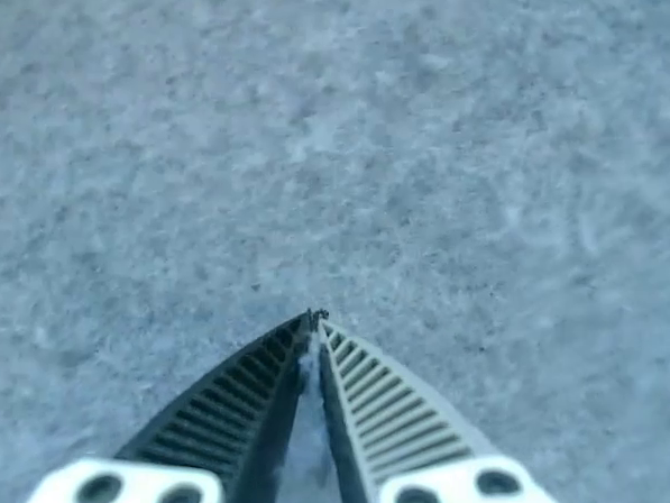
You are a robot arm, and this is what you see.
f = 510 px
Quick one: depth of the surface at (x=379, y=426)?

About 9.3 centimetres.

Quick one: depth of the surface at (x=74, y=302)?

About 15.3 centimetres.

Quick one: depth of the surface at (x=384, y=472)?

About 8.2 centimetres.

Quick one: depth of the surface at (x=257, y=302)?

About 14.2 centimetres.

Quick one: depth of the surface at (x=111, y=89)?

About 15.9 centimetres.

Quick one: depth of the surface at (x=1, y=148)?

About 16.3 centimetres.

